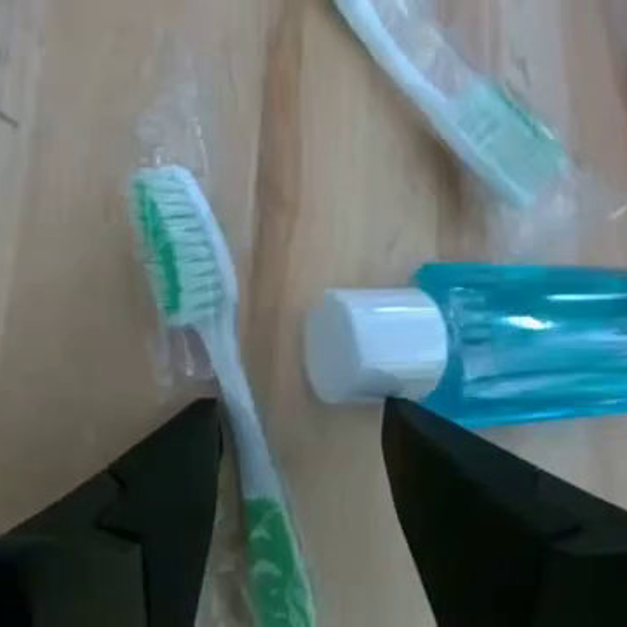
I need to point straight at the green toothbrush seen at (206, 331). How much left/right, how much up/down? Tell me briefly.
Move 0.7 inches left and 0.8 inches up to align with the green toothbrush seen at (206, 331).
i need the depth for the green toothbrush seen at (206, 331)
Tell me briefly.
That's 3.8 inches.
